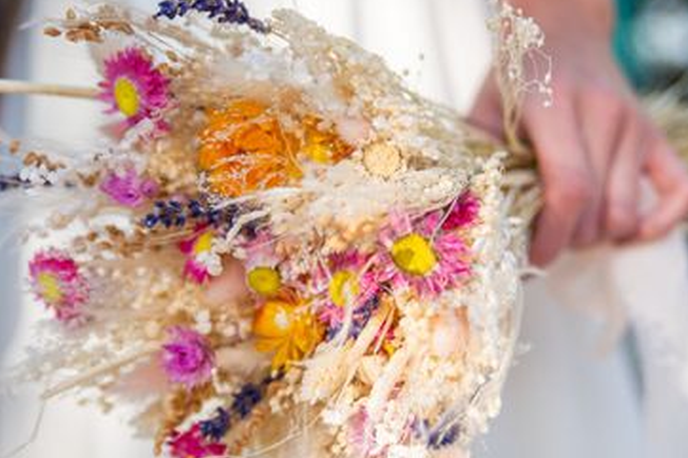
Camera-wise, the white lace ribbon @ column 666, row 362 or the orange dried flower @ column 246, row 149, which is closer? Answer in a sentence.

From the camera's viewpoint, the closer of the white lace ribbon @ column 666, row 362 and the orange dried flower @ column 246, row 149 is the orange dried flower.

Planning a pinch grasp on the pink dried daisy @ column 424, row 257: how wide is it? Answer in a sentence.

The pink dried daisy @ column 424, row 257 is roughly 38 mm across.

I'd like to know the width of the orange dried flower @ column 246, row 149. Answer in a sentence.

The physical width of the orange dried flower @ column 246, row 149 comes out to 47 mm.

